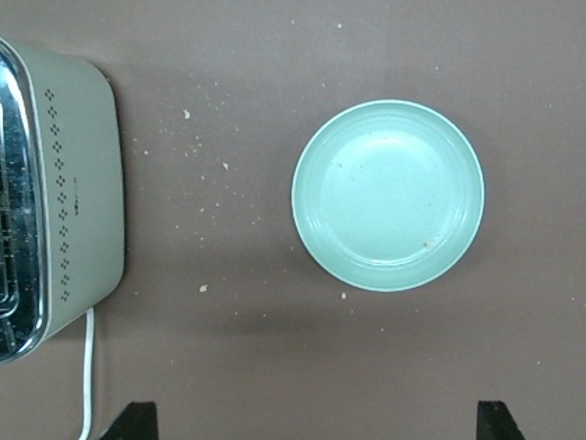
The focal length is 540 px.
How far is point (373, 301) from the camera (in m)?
0.59
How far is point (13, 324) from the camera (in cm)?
39.9
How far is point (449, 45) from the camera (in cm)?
56.2
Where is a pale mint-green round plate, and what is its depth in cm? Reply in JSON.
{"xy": [387, 180], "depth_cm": 57.3}
